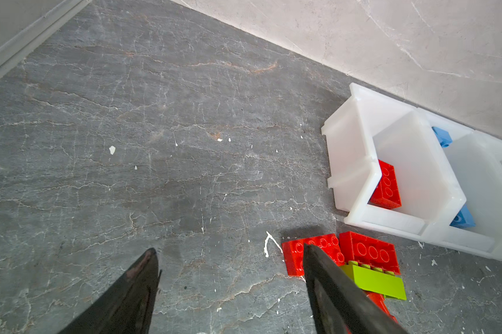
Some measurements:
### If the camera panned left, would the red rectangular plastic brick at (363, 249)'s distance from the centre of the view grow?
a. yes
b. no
a. yes

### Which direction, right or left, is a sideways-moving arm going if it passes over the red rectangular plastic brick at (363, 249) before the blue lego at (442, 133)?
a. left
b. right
b. right

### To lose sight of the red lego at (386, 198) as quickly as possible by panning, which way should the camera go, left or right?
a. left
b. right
a. left

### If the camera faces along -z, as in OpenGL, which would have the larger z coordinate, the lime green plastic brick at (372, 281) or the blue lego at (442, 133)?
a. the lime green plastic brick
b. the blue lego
a. the lime green plastic brick

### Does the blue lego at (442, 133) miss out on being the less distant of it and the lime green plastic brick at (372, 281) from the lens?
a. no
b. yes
b. yes

